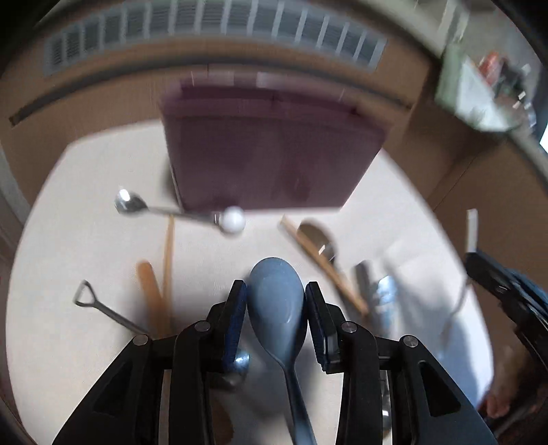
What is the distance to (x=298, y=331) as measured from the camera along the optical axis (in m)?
0.099

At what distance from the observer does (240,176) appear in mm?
158

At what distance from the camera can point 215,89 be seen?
0.153 meters

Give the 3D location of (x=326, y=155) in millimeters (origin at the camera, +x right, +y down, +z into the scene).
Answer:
(41, -60, 156)

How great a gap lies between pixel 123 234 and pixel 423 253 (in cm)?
33.3

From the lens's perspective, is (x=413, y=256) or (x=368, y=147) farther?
(x=413, y=256)

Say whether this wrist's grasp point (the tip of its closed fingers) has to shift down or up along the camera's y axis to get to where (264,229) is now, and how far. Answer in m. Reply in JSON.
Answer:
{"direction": "up", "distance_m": 0.037}

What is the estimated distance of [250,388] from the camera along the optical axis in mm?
110

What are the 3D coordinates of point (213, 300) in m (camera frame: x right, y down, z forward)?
(-0.044, 0.050, 0.143)

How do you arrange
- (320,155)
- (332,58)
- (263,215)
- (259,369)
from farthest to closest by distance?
(332,58), (263,215), (320,155), (259,369)

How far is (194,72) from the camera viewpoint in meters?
0.232

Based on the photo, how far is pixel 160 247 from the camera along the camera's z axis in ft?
0.518

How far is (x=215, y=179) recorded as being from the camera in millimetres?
154

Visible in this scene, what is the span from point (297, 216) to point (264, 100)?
0.120 metres

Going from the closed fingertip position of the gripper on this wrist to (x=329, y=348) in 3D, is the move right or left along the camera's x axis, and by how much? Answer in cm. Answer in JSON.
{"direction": "right", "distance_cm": 2.1}

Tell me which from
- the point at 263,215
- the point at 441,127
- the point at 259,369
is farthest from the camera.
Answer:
the point at 441,127

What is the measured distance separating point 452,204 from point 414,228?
63.1 centimetres

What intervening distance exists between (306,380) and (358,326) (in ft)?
0.252

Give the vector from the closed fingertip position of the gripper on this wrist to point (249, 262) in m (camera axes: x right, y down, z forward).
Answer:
(-0.020, -0.009, 0.037)

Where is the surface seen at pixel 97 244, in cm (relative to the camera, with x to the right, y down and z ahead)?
(-16.2, 1.3, 14.2)

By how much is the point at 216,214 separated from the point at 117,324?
12.8cm

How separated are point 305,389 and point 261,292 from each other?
0.081m

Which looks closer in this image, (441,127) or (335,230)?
(335,230)

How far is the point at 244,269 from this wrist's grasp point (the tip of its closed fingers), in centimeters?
4.1

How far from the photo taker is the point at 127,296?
0.127 meters

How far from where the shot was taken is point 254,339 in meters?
0.132

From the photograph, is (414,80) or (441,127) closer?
(414,80)
